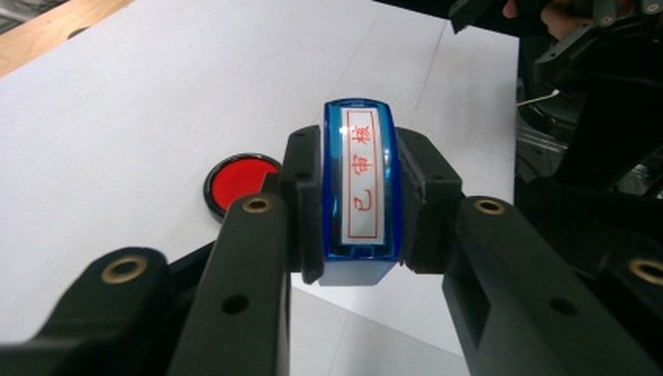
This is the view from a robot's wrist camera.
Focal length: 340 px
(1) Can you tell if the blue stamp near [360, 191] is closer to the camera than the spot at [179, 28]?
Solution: yes
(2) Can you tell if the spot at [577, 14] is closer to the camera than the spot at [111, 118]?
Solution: yes
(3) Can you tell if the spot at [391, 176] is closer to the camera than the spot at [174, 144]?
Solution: yes
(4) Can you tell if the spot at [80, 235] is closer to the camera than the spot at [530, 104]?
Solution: yes
